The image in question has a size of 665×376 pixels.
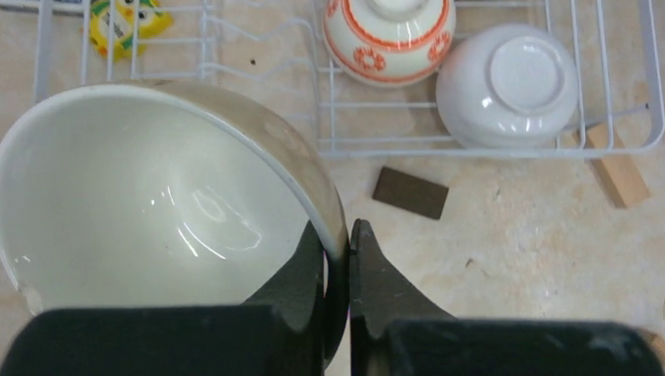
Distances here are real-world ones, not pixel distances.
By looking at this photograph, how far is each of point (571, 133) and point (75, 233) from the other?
38.8 centimetres

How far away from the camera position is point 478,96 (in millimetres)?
313

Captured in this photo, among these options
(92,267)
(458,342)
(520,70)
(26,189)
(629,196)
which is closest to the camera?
(458,342)

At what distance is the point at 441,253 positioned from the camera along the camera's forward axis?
37.5cm

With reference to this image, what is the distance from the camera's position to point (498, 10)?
392 millimetres

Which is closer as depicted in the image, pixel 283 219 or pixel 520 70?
pixel 283 219

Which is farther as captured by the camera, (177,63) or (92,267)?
(177,63)

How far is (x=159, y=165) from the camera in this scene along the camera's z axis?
0.17 m

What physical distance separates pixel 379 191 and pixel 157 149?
0.757 ft

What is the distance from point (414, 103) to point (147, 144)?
247 millimetres

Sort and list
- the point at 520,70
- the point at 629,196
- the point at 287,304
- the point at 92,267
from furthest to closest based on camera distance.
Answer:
the point at 629,196, the point at 520,70, the point at 92,267, the point at 287,304

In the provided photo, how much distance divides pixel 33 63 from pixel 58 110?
352 millimetres

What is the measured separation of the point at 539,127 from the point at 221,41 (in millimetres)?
283

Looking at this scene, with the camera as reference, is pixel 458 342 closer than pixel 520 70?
Yes

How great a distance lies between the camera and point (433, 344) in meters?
0.03

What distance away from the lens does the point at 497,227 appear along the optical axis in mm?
376

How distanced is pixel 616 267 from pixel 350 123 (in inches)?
10.43

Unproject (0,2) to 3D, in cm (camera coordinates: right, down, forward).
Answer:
(-29.7, -16.6, 38.3)

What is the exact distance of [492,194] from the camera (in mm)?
378

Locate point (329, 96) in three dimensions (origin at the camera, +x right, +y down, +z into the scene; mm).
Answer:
(-3, -83, 389)

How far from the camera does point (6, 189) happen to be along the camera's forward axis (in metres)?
0.13

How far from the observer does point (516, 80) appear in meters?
0.31

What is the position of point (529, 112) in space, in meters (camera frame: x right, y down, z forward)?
(0.142, -0.054, 0.304)
